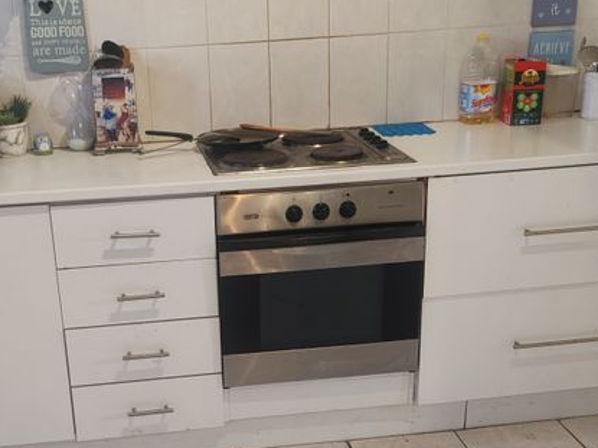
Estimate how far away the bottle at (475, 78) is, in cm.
298.8
